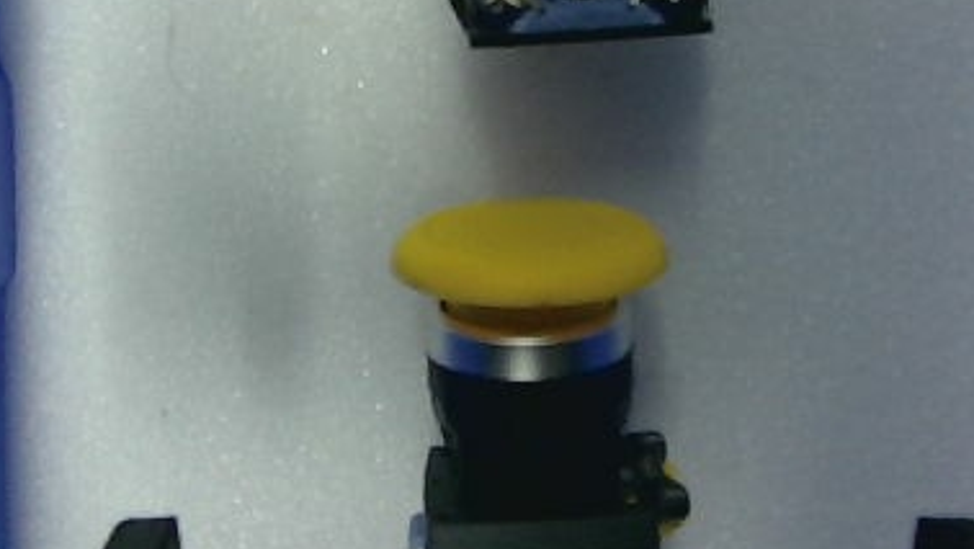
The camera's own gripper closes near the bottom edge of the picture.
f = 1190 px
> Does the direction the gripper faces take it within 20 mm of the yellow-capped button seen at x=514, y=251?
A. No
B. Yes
A. No
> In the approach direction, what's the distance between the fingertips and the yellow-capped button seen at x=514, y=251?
1.1 cm
